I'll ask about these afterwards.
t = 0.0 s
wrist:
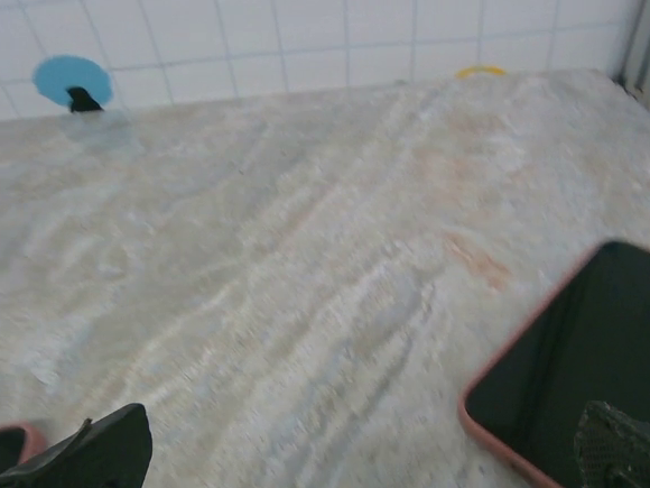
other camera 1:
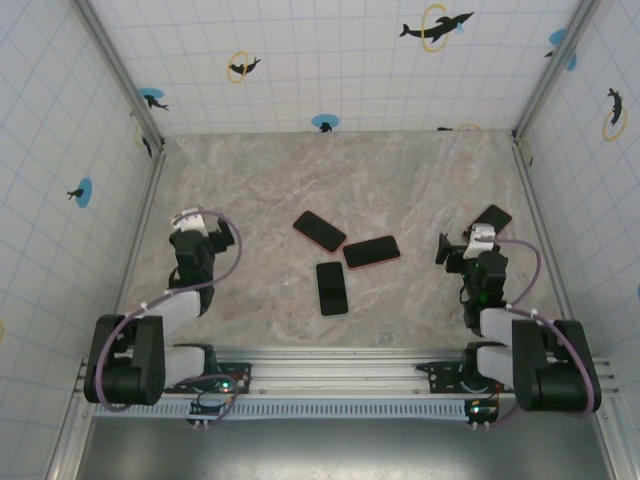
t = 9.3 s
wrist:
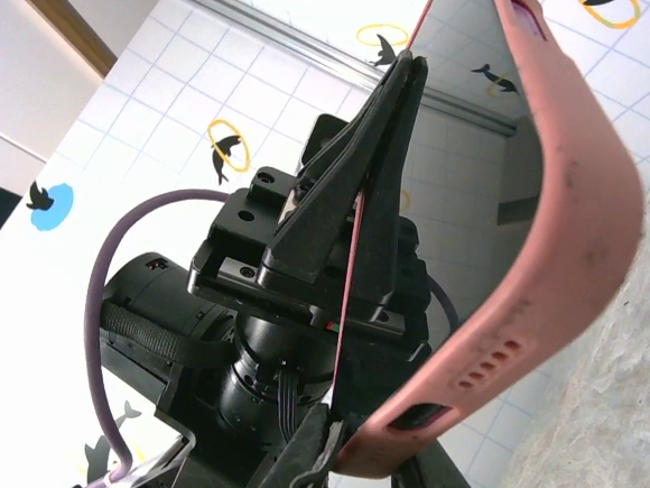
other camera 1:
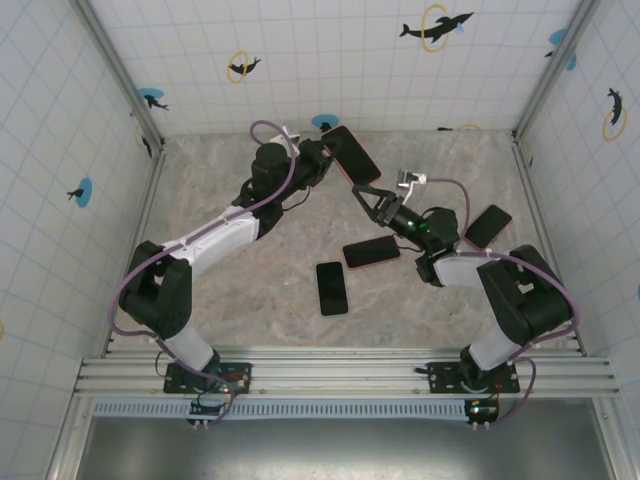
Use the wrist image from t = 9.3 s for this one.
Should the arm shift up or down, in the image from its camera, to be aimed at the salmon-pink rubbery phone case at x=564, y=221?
Up.
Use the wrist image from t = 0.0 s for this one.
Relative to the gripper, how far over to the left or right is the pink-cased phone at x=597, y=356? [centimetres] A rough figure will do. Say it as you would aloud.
Right by ten centimetres.
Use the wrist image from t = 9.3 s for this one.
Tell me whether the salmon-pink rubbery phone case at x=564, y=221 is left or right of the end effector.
Right.
